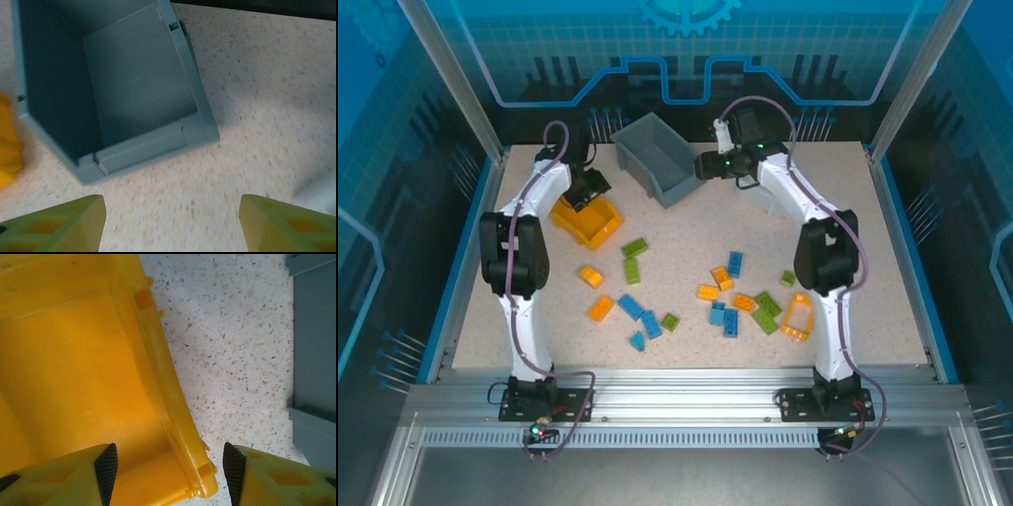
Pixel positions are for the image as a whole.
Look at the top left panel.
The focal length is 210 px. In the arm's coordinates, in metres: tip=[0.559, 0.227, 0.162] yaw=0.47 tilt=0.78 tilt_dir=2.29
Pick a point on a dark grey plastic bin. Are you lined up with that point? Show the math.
Dark grey plastic bin: pixel (136, 84)
Where the gripper would land, going straight down: (202, 196)
Error right in the picture ≈ -0.080 m
Error up in the picture ≈ 0.144 m
Picture right, in the arm's axes = (cos(yaw), sin(yaw)) = (cos(0.47), sin(0.47)) = (0.892, 0.453)
Picture up, in the arm's axes = (-sin(yaw), cos(yaw)) = (-0.453, 0.892)
Move = error right × picture right + error up × picture up = -0.080 × (0.892, 0.453) + 0.144 × (-0.453, 0.892) = (-0.137, 0.092) m
Goal = tip + move = (0.559, 0.227) + (-0.137, 0.092) = (0.422, 0.319) m
Length of the move = √((-0.137)² + 0.092²) = 0.165 m
Lined up (within 0.02 m)? 0.165 ≥ 0.02, so no
